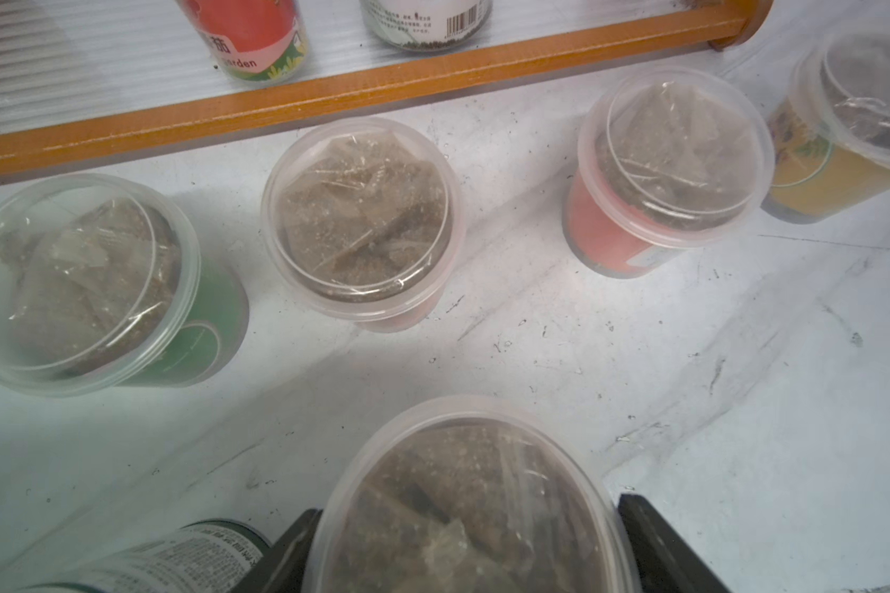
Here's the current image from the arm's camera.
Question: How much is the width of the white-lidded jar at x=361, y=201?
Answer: About 7.6 cm

